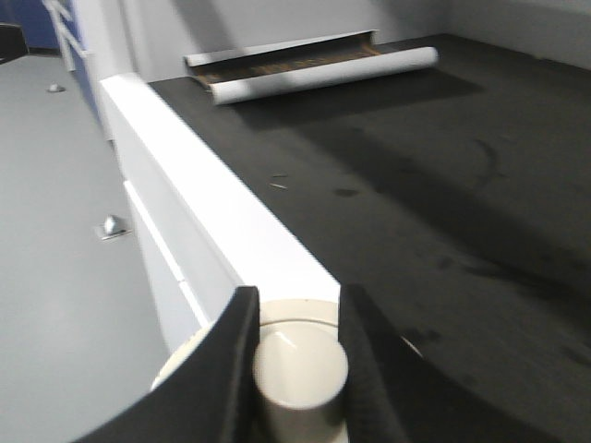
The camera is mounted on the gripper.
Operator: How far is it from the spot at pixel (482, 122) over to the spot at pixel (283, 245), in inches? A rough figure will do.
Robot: 16 inches
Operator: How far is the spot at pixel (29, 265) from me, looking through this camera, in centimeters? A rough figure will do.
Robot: 168 centimeters
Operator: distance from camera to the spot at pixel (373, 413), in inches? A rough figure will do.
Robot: 3 inches
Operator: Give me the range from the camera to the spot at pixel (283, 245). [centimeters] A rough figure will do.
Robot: 37 centimeters
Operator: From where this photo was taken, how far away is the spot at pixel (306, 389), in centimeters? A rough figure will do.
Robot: 10 centimeters
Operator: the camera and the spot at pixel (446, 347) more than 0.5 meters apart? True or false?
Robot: false
